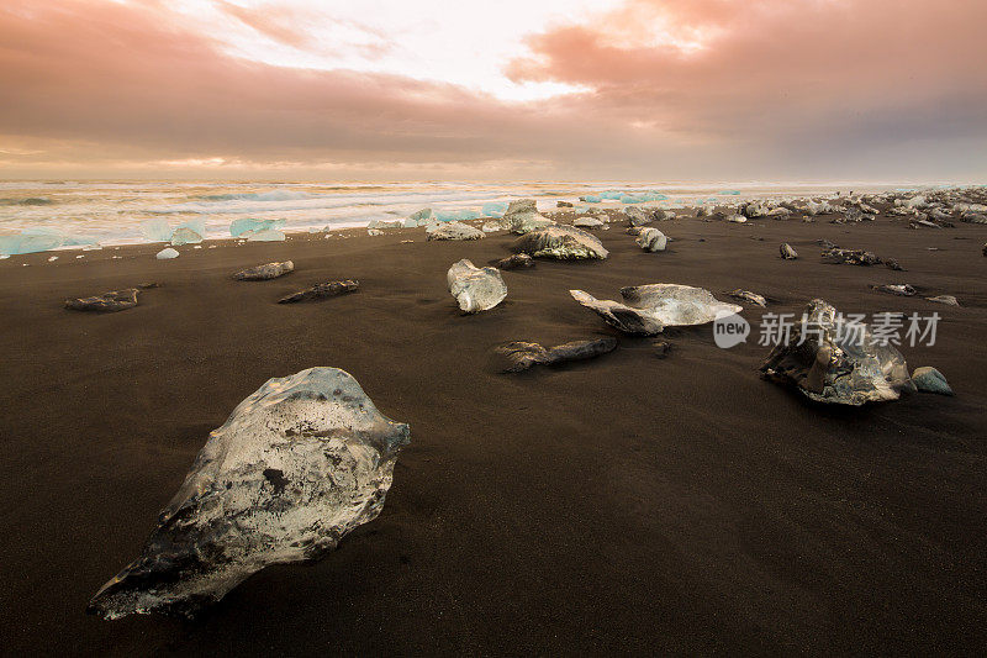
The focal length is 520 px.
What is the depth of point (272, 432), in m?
1.03
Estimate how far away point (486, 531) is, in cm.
109.7
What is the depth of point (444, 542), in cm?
107.2
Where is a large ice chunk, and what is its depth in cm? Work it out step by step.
Pixel: (264, 493)
Opposite edges: (104, 616), (373, 406)
Span in the image = √((373 - 104)² + (616 - 406)²) = 341 px
Actual span ≈ 65.0 cm
Depth = focal length · actual span / span in the image = 520 · 65.0 / 341 = 99.1 cm
